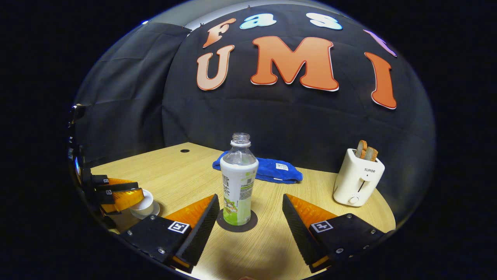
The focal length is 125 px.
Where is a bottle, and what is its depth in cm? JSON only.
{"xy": [237, 186], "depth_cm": 18.2}
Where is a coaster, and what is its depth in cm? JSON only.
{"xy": [236, 225], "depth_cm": 22.8}
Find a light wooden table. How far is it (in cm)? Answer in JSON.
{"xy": [174, 171], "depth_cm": 45.7}
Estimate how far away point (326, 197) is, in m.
0.335
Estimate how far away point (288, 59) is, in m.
0.420
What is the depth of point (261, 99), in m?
0.547
